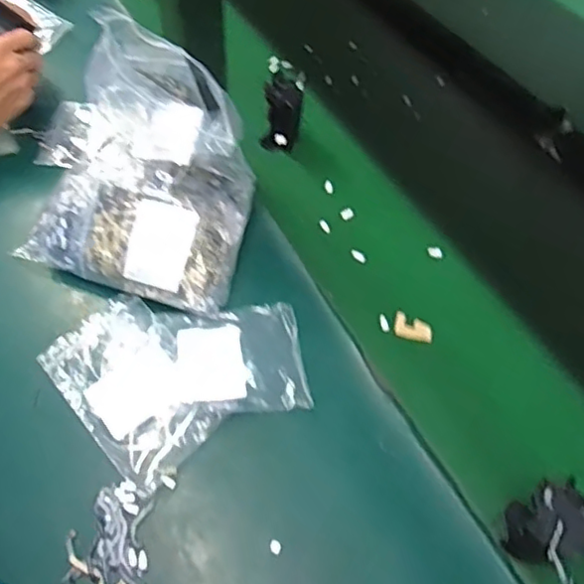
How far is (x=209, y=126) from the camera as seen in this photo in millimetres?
503

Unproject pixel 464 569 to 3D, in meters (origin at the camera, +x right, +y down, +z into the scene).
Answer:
(0.106, 0.174, 0.444)

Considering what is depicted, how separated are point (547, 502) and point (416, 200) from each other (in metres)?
0.465

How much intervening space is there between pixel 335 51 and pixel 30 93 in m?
0.382

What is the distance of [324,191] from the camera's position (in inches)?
25.01

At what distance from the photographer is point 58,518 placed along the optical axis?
449mm

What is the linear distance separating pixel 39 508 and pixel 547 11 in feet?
3.318

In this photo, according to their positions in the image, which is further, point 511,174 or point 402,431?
point 511,174

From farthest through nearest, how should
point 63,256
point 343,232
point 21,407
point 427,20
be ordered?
point 427,20 → point 343,232 → point 63,256 → point 21,407

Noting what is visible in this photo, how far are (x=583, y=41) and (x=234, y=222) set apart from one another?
700 mm

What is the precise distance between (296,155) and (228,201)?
0.402 ft

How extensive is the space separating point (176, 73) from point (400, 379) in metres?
0.320

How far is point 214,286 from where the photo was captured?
53.4 centimetres

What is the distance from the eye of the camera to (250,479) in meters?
0.471

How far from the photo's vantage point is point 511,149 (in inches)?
29.70

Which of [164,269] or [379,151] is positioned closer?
[164,269]

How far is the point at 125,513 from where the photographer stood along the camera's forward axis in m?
0.450

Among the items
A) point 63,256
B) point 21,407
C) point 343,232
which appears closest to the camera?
point 21,407

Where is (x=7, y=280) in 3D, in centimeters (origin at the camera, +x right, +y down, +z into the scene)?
(-25.8, -1.0, 54.6)

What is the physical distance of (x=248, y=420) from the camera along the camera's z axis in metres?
0.489

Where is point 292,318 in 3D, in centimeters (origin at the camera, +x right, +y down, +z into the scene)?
(-0.1, 2.1, 54.2)

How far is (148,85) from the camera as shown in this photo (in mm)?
535

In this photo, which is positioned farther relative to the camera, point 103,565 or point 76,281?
point 76,281
